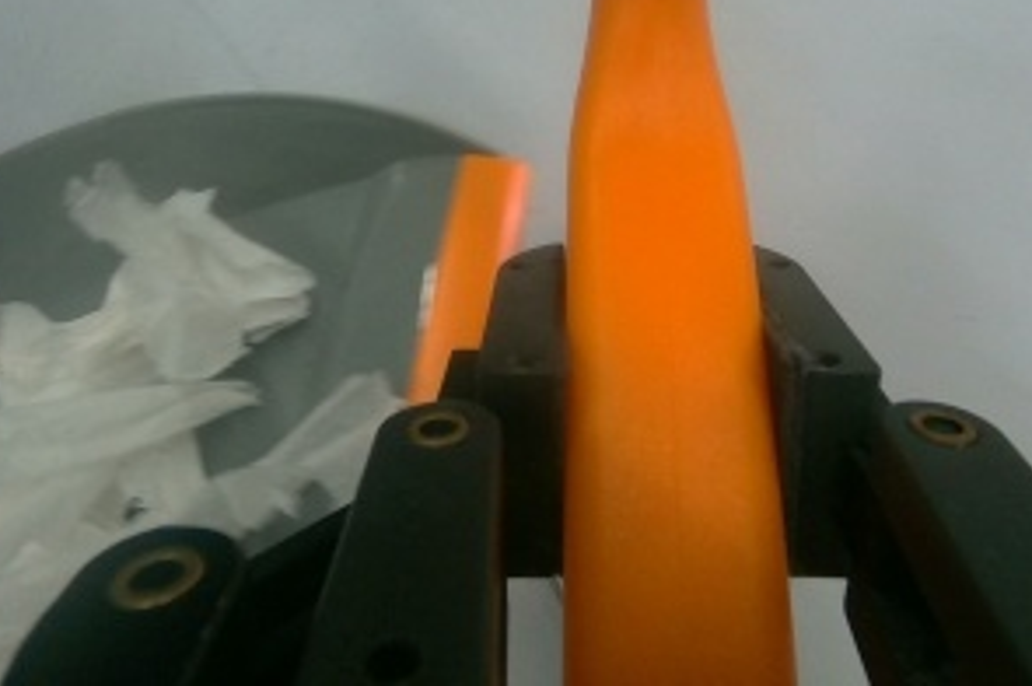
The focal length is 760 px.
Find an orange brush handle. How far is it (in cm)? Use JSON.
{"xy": [673, 565], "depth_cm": 7.2}
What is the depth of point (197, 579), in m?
0.057
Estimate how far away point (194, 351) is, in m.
0.182
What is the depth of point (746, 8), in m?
0.214
